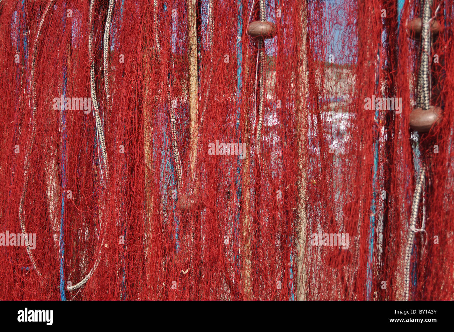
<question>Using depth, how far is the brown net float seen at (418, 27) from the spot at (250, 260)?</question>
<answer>92 cm.</answer>
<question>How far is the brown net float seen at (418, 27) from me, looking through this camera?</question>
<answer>126 cm.</answer>
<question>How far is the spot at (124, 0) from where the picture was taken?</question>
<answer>149 cm.</answer>
